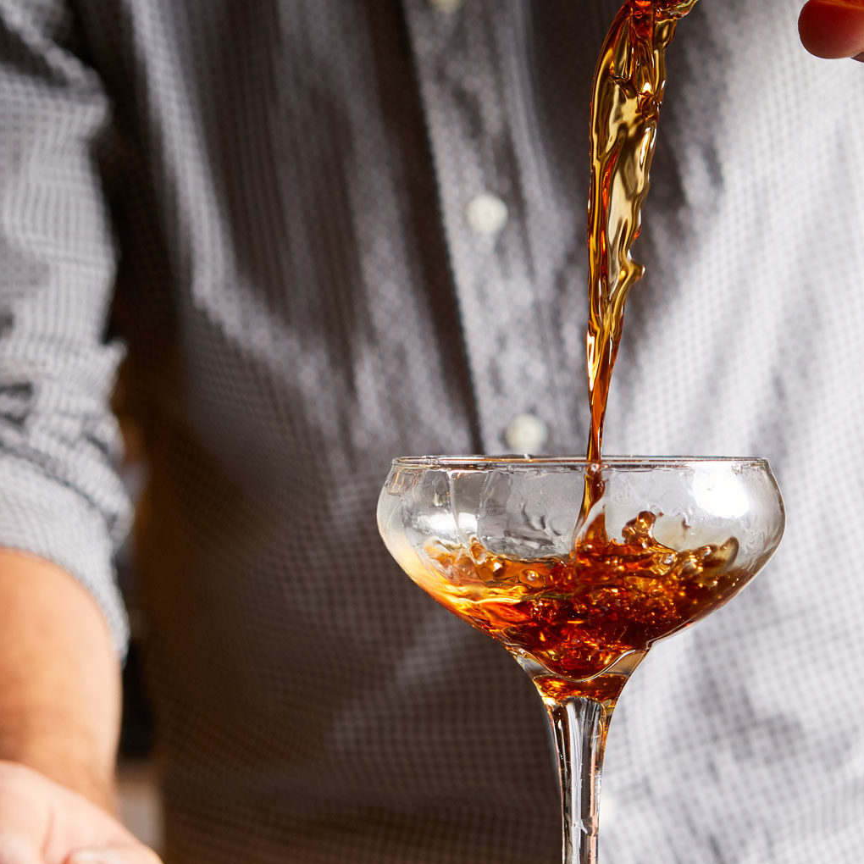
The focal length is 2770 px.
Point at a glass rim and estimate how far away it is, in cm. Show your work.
Location: (573, 462)
Endpoints: (393, 462), (764, 462)
Size in the image = 764 - 393 = 371 px
Real size: about 9.5 cm
Depth = focal length * real size / size in the image = 2770 * 9.5 / 371 = 70.9 cm
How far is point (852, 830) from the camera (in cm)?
99.5
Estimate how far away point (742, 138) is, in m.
0.976
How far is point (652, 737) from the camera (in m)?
0.972
